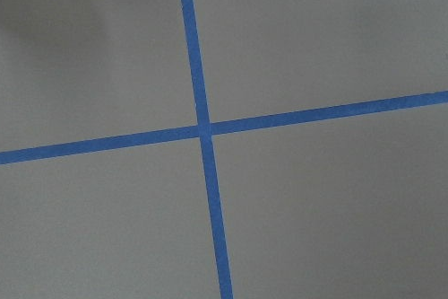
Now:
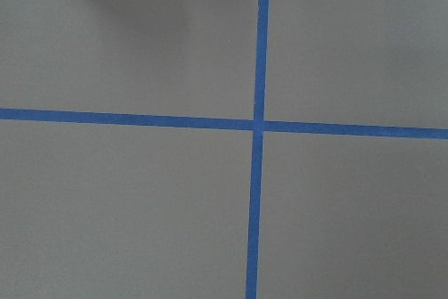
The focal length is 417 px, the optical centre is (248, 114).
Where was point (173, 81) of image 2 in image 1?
[99, 97]
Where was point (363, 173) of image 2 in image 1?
[334, 162]
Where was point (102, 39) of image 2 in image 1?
[12, 66]
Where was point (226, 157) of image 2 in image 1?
[174, 172]
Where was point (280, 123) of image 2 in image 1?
[229, 122]
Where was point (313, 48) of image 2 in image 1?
[251, 30]
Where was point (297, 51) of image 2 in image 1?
[233, 37]
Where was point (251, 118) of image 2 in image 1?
[195, 123]
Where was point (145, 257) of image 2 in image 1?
[106, 298]
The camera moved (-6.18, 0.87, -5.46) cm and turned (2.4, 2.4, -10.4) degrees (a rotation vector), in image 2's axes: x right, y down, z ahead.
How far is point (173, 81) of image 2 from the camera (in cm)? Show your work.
In image 1: (99, 97)
Lens distortion: small
Corrected for the turn = (99, 97) rotated by (-2.4, -2.4, 10.4) degrees = (83, 86)
Disparity in x = 83 - 173 = -90 px
Pixels from centre = 83 - 248 = -165 px
Depth = (focal length * move right - pixels from centre * move ahead) / disparity = (417 * (-6.18) - (-165) * (-5.46)) / (-90) = (-2577.06 - 900.9) / (-90) = -3477.96 / (-90) = 38.6 cm
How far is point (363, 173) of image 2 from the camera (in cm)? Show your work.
In image 1: (334, 162)
Lens distortion: small
Corrected for the turn = (334, 162) rotated by (-2.4, -2.4, 10.4) degrees = (305, 192)
Disparity in x = 305 - 363 = -58 px
Pixels from centre = 305 - 248 = 57 px
Depth = (focal length * move right - pixels from centre * move ahead) / disparity = (417 * (-6.18) - 57 * (-5.46)) / (-58) = (-2577.06 - (-311.22)) / (-58) = -2265.84 / (-58) = 39.1 cm
